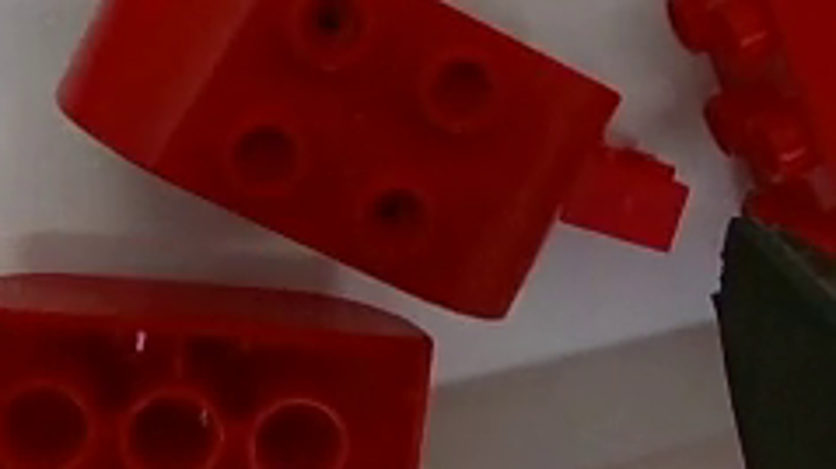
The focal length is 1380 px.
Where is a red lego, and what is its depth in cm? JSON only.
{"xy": [281, 78], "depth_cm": 15.2}
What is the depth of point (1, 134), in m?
0.186
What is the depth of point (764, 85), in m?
0.176
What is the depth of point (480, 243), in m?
0.159
